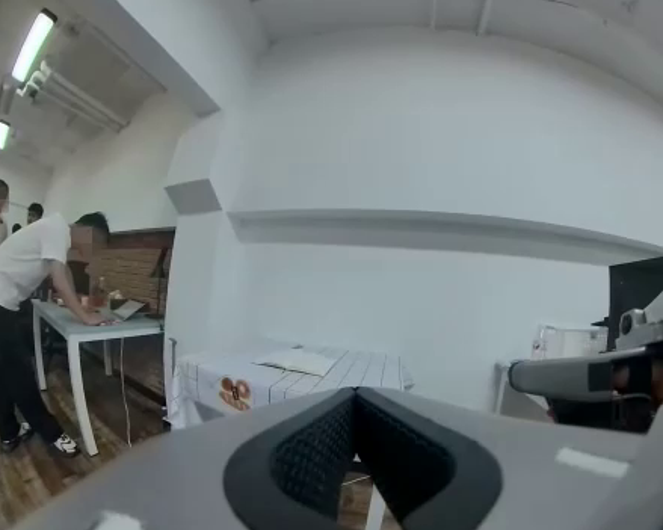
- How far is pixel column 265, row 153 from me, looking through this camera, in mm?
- 1288 millimetres
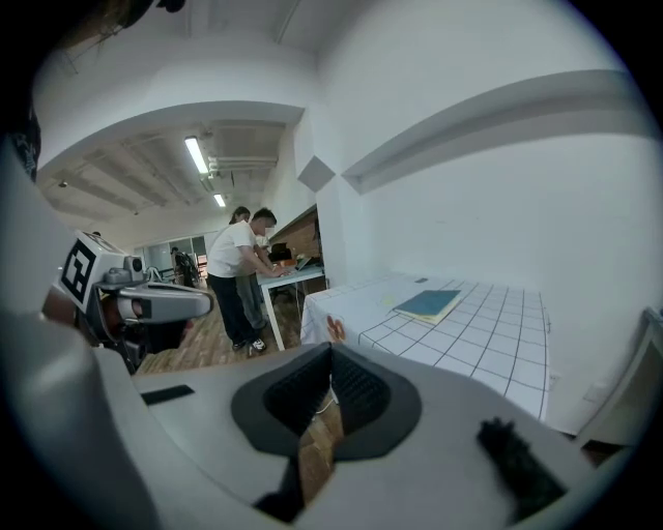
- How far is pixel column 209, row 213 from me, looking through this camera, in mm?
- 4231 millimetres
